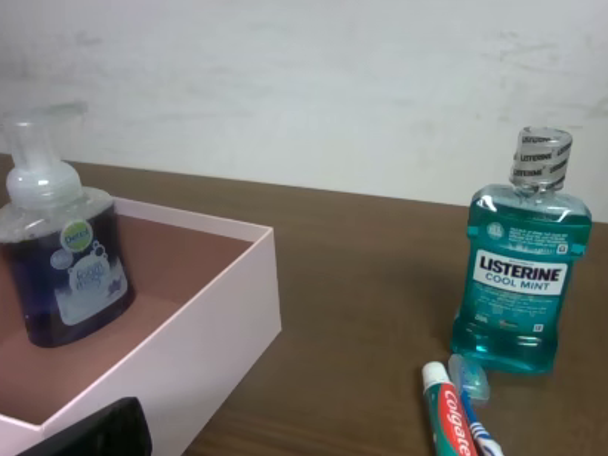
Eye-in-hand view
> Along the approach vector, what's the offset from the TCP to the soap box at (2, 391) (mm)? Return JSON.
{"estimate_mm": 178}
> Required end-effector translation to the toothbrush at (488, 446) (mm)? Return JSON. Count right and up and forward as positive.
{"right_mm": 64, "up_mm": -151, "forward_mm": 135}
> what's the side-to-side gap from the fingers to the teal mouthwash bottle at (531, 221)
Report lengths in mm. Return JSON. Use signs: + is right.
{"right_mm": 94}
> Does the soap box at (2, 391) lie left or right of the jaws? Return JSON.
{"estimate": "left"}
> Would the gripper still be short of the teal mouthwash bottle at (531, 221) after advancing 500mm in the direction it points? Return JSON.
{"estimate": false}
